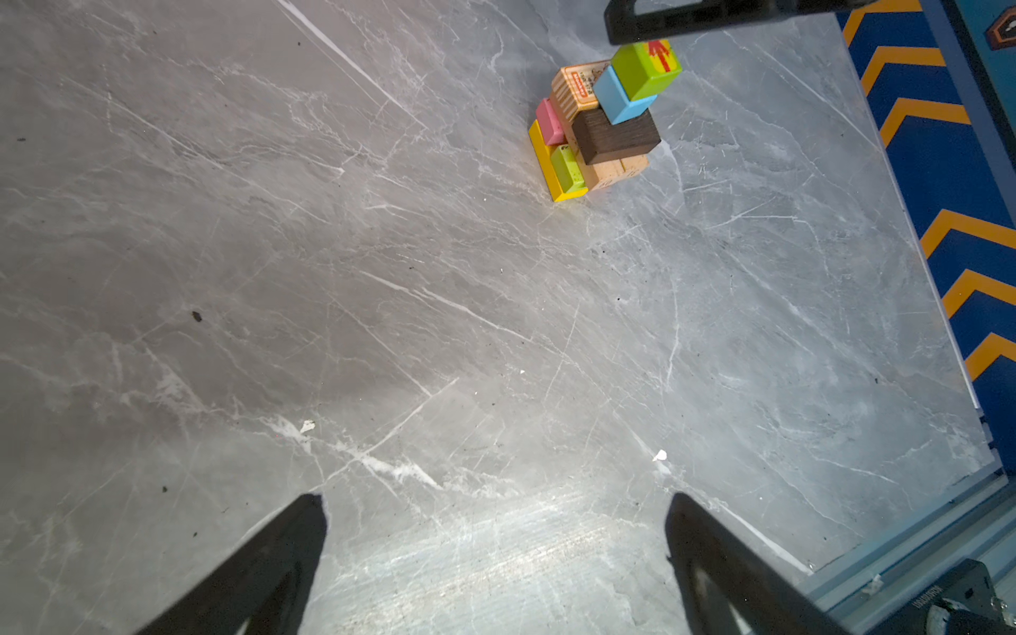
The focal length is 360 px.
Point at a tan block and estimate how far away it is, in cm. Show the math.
Location: (573, 82)
Edge pixels: (574, 65), (595, 107)
Size in the image = √((595 - 574)² + (107 - 65)²) = 47 px
Actual size ≈ 3.0 cm
Depth = focal length · actual size / size in the image = 360 · 3.0 / 47 = 23.0 cm
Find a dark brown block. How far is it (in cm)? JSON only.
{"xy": [605, 142], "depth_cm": 23.9}
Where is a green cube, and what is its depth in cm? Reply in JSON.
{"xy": [647, 67], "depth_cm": 21.0}
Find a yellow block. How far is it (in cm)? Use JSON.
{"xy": [541, 148], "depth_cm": 28.5}
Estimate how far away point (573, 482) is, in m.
0.247
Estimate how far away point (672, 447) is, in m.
0.279
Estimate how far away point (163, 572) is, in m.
0.174
